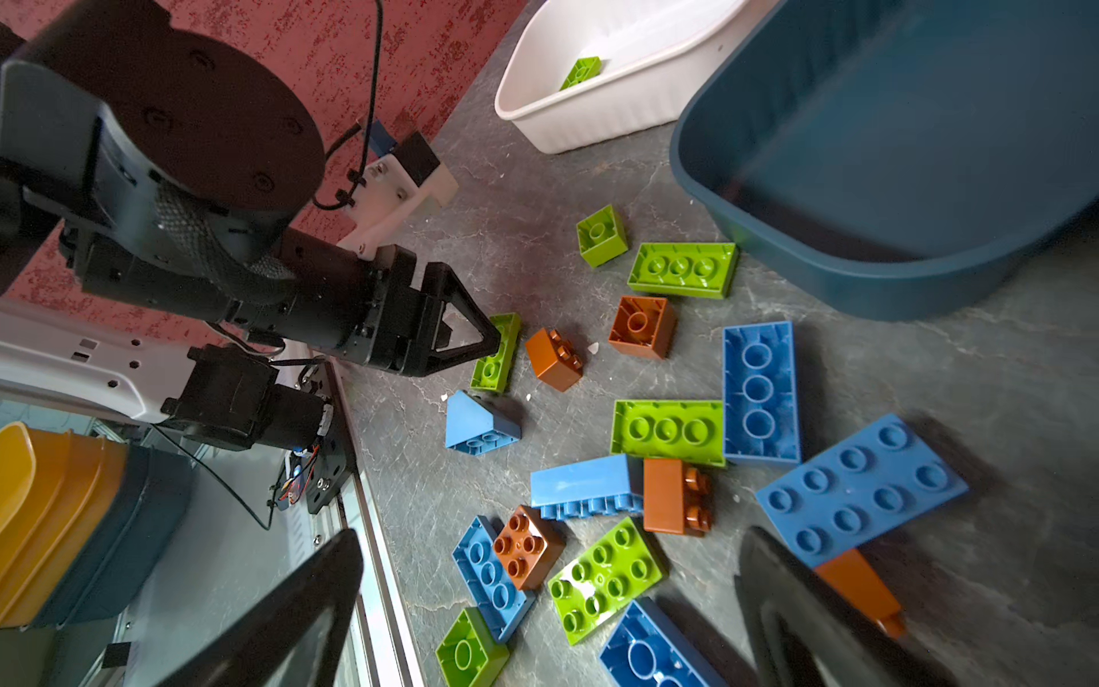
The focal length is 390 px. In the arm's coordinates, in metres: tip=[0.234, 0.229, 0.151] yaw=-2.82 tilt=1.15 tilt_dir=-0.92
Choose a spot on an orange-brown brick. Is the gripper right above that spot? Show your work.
Orange-brown brick: pixel (558, 368)
Going straight down, the gripper lands at: (702, 576)
Offset right in the picture ≈ -0.062 m
Offset up in the picture ≈ 0.115 m
Picture right, in the arm's axes = (cos(yaw), sin(yaw)) = (cos(-2.82), sin(-2.82)) = (-0.949, -0.316)
Picture up, in the arm's axes = (-sin(yaw), cos(yaw)) = (0.316, -0.949)
Move = offset right * picture right + offset up * picture up = -0.062 * (-0.949, -0.316) + 0.115 * (0.316, -0.949) = (0.095, -0.090) m
Target = tip + move = (0.234, 0.229) + (0.095, -0.090) = (0.329, 0.139) m
Distance to move = sqrt(0.095^2 + (-0.090)^2) = 0.131 m
Lined up (within 0.02 m)? 0.131 >= 0.02, so no
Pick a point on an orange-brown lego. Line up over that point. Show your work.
Orange-brown lego: pixel (528, 547)
Going straight down, the gripper lands at: (702, 576)
Offset right in the picture ≈ -0.093 m
Offset up in the picture ≈ 0.016 m
Picture right, in the arm's axes = (cos(yaw), sin(yaw)) = (cos(-2.82), sin(-2.82)) = (-0.949, -0.316)
Picture up, in the arm's axes = (-sin(yaw), cos(yaw)) = (0.316, -0.949)
Move = offset right * picture right + offset up * picture up = -0.093 * (-0.949, -0.316) + 0.016 * (0.316, -0.949) = (0.093, 0.014) m
Target = tip + move = (0.234, 0.229) + (0.093, 0.014) = (0.327, 0.243) m
Distance to move = sqrt(0.093^2 + 0.014^2) = 0.094 m
Already lined up (within 0.02 m)? 0.094 >= 0.02, so no
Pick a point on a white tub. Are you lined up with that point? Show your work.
White tub: pixel (658, 55)
Going straight down, the gripper lands at: (702, 576)
Offset right in the picture ≈ 0.057 m, ignoring height (the point only appears left of the landing spot because of the viewpoint)
Offset up in the picture ≈ 0.278 m
Picture right, in the arm's axes = (cos(yaw), sin(yaw)) = (cos(-2.82), sin(-2.82)) = (-0.949, -0.316)
Picture up, in the arm's axes = (-sin(yaw), cos(yaw)) = (0.316, -0.949)
Move = offset right * picture right + offset up * picture up = 0.057 * (-0.949, -0.316) + 0.278 * (0.316, -0.949) = (0.034, -0.282) m
Target = tip + move = (0.234, 0.229) + (0.034, -0.282) = (0.268, -0.053) m
Distance to move = sqrt(0.034^2 + (-0.282)^2) = 0.284 m
Lined up (within 0.02 m)? 0.284 >= 0.02, so no
